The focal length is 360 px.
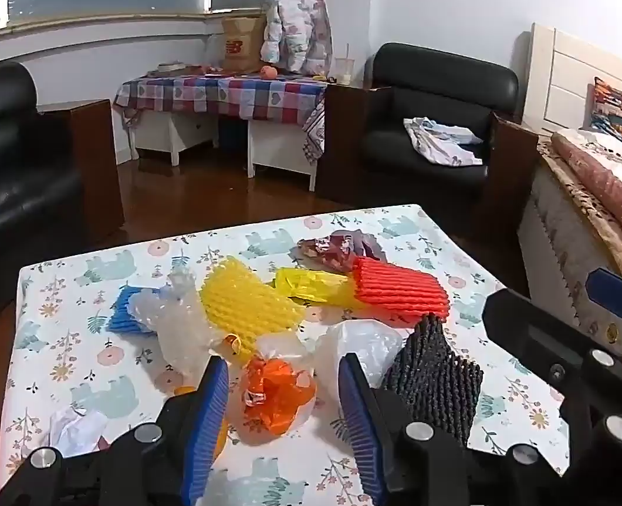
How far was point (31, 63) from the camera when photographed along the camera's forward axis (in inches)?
47.29

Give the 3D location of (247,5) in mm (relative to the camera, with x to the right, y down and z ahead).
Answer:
(-411, -1756, 2097)

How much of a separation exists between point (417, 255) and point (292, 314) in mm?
218

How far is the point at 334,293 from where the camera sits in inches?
12.75

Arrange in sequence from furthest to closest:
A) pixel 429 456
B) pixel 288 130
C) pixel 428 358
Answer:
pixel 288 130
pixel 428 358
pixel 429 456

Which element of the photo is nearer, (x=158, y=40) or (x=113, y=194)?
(x=113, y=194)

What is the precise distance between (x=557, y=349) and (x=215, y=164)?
215.6 centimetres

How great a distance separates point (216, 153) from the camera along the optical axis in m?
2.247

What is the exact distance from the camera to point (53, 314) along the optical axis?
0.274m

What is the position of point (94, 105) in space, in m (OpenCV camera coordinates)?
(-0.729, -0.521, 1.008)

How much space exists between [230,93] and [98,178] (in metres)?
0.809

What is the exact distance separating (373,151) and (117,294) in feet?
4.304

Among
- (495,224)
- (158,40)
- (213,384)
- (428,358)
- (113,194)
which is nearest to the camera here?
(213,384)

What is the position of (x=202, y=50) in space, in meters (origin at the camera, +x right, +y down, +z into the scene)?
(-0.787, -1.538, 2.338)

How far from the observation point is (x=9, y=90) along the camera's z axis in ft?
3.381

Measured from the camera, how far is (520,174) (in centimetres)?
125.0

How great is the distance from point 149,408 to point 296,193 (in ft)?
5.257

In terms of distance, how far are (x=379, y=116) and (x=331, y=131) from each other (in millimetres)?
275

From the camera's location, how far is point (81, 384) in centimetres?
22.3

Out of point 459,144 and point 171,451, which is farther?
point 459,144

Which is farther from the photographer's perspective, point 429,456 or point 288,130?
point 288,130

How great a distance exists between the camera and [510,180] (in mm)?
1271

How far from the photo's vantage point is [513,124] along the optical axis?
120.6cm
